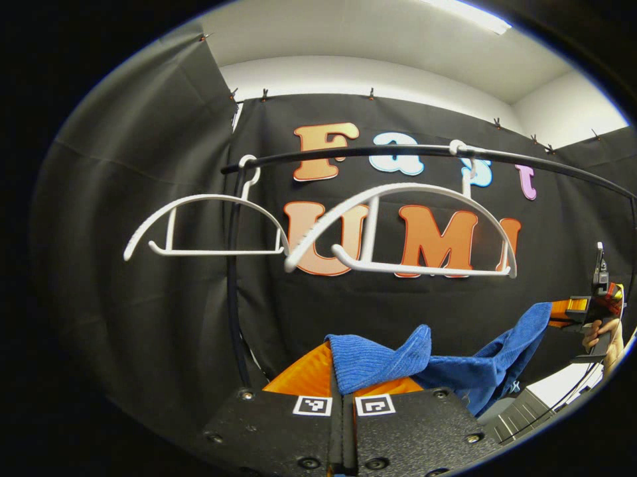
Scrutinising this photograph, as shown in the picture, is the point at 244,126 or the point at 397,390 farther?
the point at 244,126

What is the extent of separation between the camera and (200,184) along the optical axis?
2.245 ft

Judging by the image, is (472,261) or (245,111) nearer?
(472,261)

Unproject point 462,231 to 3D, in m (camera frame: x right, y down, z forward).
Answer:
(0.559, -0.034, 0.694)

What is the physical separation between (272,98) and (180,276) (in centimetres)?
106.5

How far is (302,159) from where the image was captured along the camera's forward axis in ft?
0.99

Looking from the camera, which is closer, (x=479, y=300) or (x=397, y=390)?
(x=397, y=390)

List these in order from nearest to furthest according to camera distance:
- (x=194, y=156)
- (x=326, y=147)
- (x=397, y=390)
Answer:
(x=397, y=390)
(x=194, y=156)
(x=326, y=147)

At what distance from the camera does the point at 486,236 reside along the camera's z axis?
26.19 inches

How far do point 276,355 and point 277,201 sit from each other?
0.81 metres

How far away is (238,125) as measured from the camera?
88.7 cm

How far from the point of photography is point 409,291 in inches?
28.98

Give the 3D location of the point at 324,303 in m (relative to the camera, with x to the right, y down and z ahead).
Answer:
(0.021, 0.293, 0.803)

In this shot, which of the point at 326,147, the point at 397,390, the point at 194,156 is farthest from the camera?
the point at 326,147

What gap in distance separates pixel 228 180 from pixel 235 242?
62.4 centimetres

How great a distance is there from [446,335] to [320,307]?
557 millimetres

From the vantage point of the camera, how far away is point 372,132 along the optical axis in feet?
2.60

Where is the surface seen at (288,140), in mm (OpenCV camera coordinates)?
(-144, -488, 842)

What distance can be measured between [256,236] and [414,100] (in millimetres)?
1156

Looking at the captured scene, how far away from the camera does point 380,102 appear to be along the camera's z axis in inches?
32.33

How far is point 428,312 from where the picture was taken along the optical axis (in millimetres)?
715

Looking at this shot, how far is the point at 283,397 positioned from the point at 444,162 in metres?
0.97

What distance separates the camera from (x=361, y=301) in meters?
0.77
